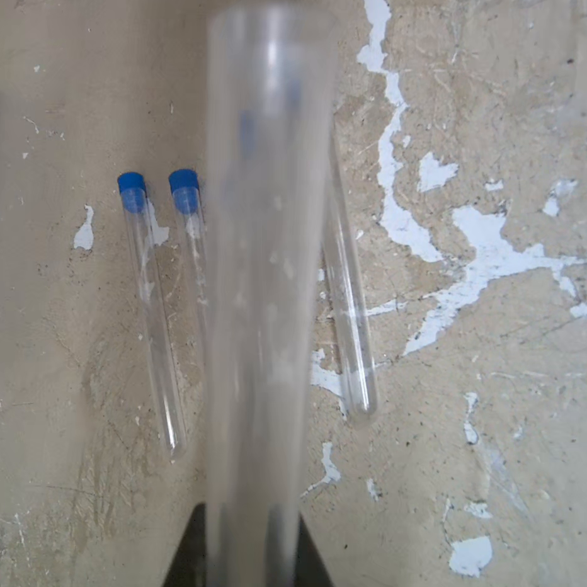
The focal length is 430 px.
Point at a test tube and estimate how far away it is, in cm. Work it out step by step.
Position in the image: (160, 365)
Edge pixels: (129, 172), (176, 458)
Span in the image = sqrt((176 - 129)^2 + (458 - 172)^2) = 290 px
Actual span ≈ 16.1 cm
Distance = focal length * actual span / span in the image = 430 * 16.1 / 290 = 23.9 cm
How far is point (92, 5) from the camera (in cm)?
32.9
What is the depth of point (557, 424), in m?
0.150
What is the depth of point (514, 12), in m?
0.174
